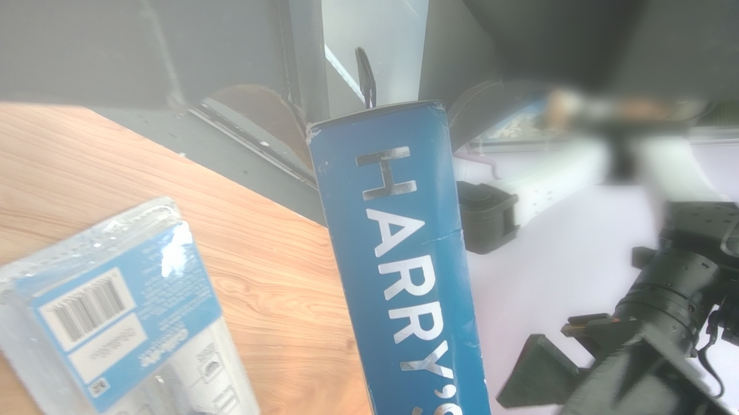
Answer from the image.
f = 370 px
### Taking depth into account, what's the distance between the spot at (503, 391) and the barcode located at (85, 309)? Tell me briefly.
Straight line: 305 mm.

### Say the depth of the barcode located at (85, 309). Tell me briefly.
Roughly 174 mm.

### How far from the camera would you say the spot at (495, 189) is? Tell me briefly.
Estimated at 483 mm.

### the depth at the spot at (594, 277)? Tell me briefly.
Its depth is about 691 mm.

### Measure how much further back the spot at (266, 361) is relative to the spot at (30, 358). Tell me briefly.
144 mm farther.

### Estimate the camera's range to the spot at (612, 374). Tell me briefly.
Close to 242 mm.

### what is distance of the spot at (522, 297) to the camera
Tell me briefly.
I'd say 738 mm.

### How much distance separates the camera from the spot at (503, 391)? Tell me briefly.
315 mm from the camera.

